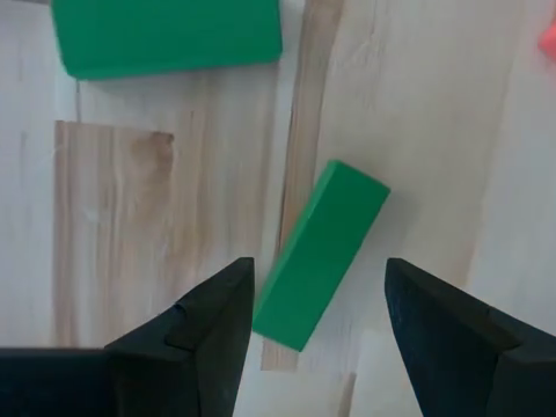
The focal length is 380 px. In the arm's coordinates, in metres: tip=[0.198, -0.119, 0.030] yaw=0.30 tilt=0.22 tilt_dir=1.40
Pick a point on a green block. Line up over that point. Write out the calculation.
Green block: pixel (350, 195)
Going straight down, the gripper lands at: (309, 246)
Gap right in the image: about 0.016 m
Gap up in the image: about 0.020 m
Image right, in the arm's axes = (cos(yaw), sin(yaw)) = (cos(0.30), sin(0.30)) = (0.955, 0.296)
Image up, in the arm's axes = (-sin(yaw), cos(yaw)) = (-0.296, 0.955)
Move = gap right * image right + gap up * image up = 0.016 * (0.955, 0.296) + 0.020 * (-0.296, 0.955) = (0.009, 0.024) m
Goal = tip + move = (0.198, -0.119) + (0.009, 0.024) = (0.207, -0.095) m
Distance to move = sqrt(0.009^2 + 0.024^2) = 0.026 m
Lined up before moving (within 0.02 m)? 0.026 >= 0.02, so no
